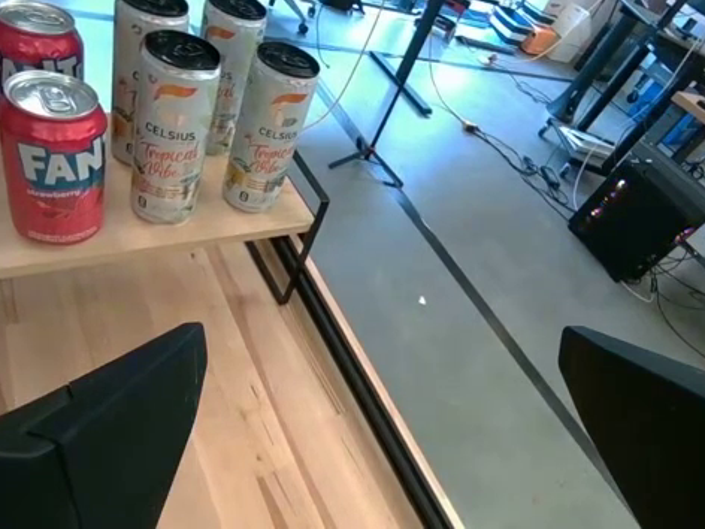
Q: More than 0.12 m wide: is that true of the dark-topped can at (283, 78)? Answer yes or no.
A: No.
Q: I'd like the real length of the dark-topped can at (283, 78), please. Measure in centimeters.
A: 16.0 cm.
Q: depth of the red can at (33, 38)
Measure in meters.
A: 0.359 m.
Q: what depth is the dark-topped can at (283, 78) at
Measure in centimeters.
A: 38.8 cm.
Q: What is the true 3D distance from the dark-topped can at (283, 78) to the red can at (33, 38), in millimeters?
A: 187 mm.
